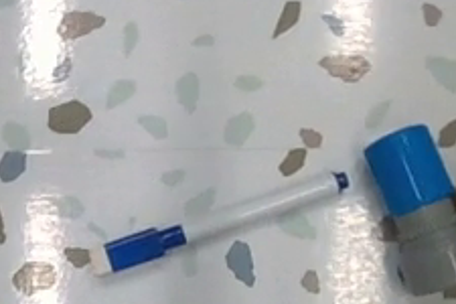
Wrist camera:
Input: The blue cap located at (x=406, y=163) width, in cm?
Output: 2.6 centimeters
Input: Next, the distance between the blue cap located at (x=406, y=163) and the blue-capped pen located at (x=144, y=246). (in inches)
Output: 4.3 inches
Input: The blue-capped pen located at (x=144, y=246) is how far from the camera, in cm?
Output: 33.1 centimeters
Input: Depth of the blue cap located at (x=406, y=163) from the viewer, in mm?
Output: 310 millimeters
